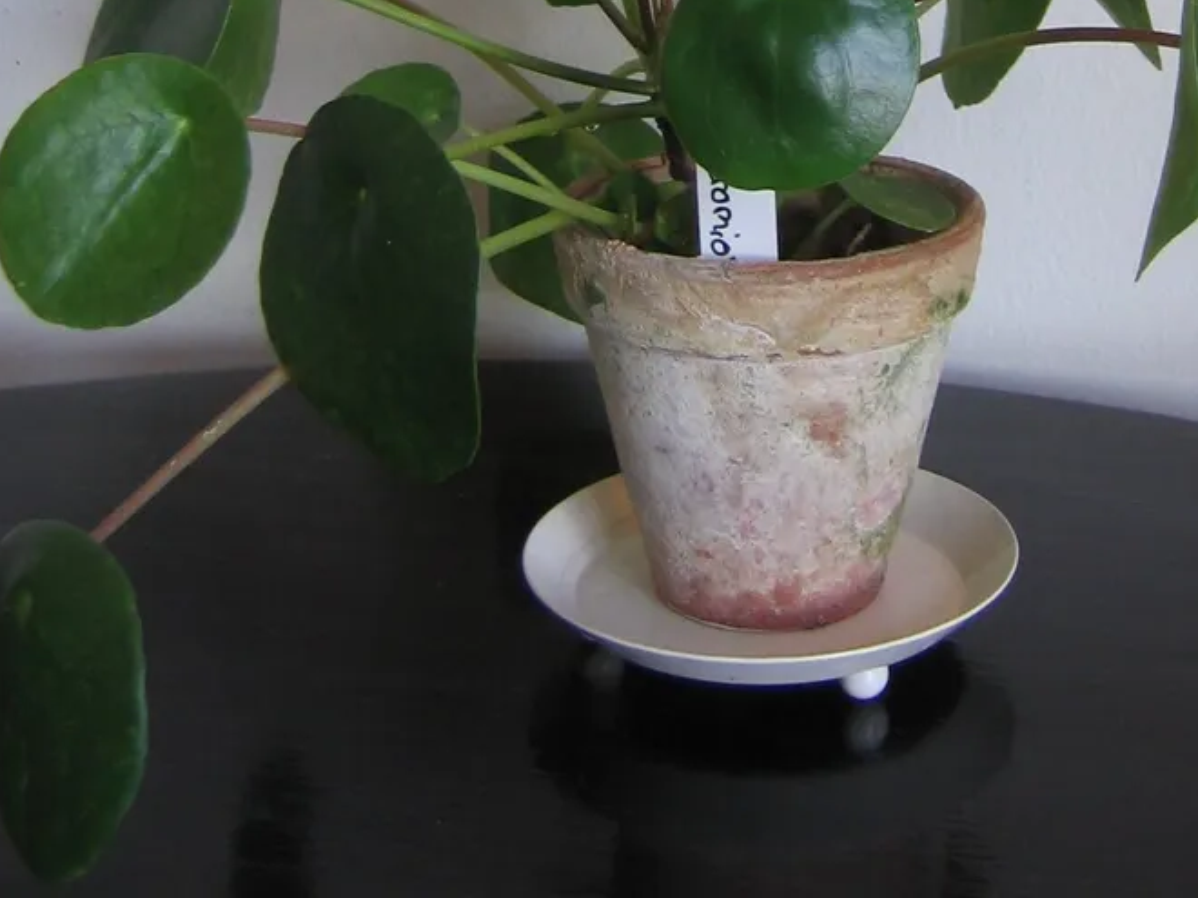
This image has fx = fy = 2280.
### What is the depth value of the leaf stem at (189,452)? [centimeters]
About 59.2cm.

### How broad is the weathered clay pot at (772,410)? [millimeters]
About 102mm.

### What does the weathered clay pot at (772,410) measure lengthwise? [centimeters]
About 14.5cm.

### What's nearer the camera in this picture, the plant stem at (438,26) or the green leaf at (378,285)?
The green leaf.

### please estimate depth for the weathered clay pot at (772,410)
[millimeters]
About 663mm.

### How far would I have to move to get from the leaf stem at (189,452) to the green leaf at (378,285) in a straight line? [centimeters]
About 8.5cm.

